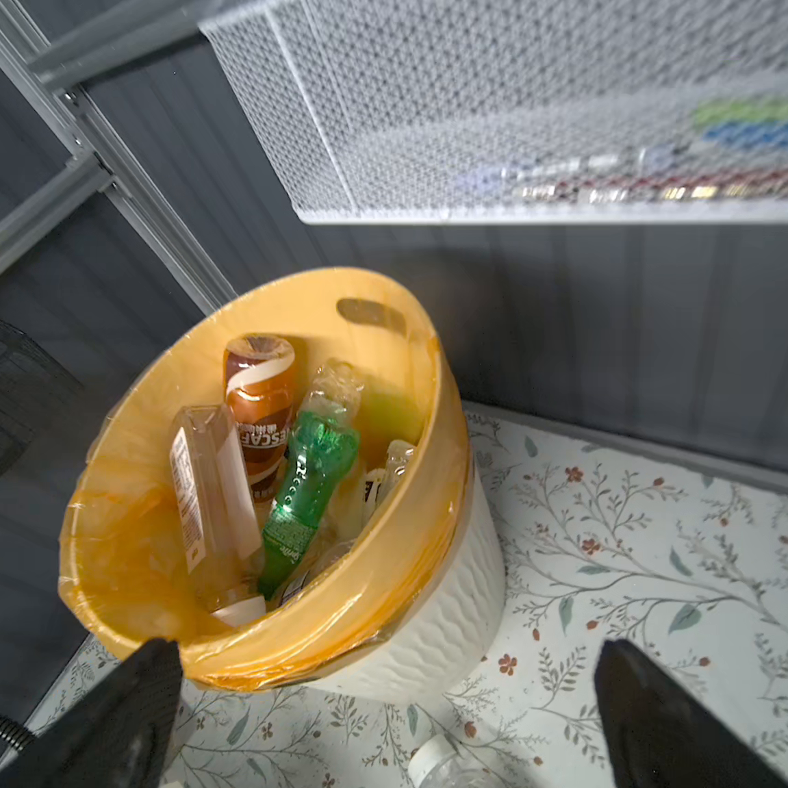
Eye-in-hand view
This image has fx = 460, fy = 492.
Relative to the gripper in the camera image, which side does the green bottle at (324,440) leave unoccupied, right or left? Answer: right
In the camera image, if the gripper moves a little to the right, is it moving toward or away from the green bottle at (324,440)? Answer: away from
